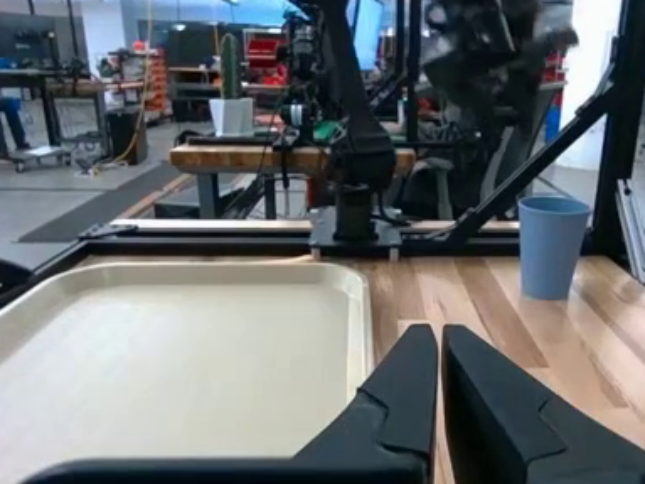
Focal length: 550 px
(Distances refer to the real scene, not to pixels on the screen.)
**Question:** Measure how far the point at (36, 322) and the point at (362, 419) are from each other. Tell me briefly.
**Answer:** Somewhere around 59.2 cm.

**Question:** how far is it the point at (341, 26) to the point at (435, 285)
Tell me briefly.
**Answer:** About 35.3 cm apart.

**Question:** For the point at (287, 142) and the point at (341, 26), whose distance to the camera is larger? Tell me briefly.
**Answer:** Probably the point at (287, 142).

